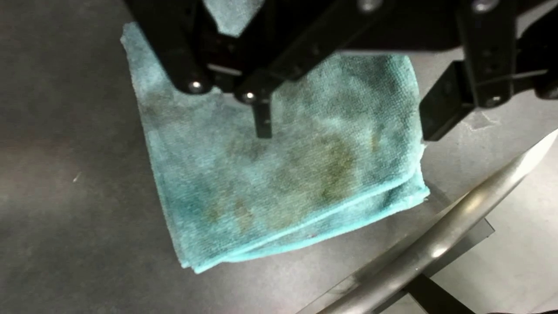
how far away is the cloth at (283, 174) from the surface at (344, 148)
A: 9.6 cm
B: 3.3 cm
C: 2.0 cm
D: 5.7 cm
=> B
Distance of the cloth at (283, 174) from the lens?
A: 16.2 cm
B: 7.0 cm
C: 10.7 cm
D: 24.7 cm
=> A
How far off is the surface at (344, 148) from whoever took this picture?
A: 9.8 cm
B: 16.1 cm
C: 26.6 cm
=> B
